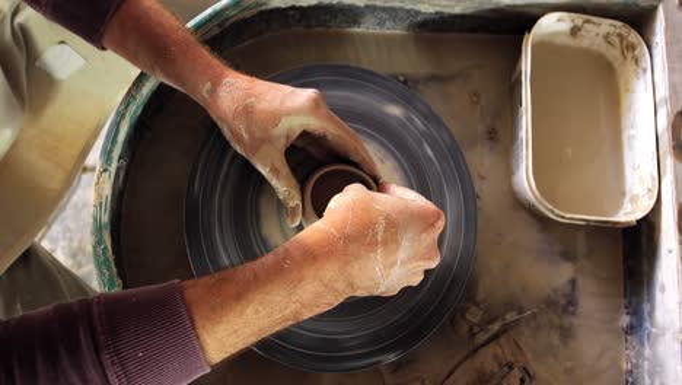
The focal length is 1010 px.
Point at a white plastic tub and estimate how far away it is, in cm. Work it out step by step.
Location: (585, 121)
Edge pixels: (576, 13), (593, 223)
Apparent size = √((593 - 576)² + (223 - 13)²) = 211 px
True size ≈ 21.3 cm
Distance = focal length · true size / apparent size = 1010 · 21.3 / 211 = 102.0 cm
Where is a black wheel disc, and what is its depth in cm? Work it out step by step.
Location: (261, 225)
Edge pixels: (299, 368), (389, 79)
Apparent size = √((389 - 299)² + (368 - 79)²) = 303 px
True size ≈ 28.8 cm
Distance = focal length · true size / apparent size = 1010 · 28.8 / 303 = 96.0 cm
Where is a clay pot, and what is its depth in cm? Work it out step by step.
Location: (330, 188)
Edge pixels: (303, 206), (359, 169)
Apparent size = √((359 - 303)² + (206 - 169)²) = 67 px
True size ≈ 6.0 cm
Distance = focal length · true size / apparent size = 1010 · 6.0 / 67 = 90.4 cm
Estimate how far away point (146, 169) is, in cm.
99.9
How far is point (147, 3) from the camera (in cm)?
87.0
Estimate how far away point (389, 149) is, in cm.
98.4
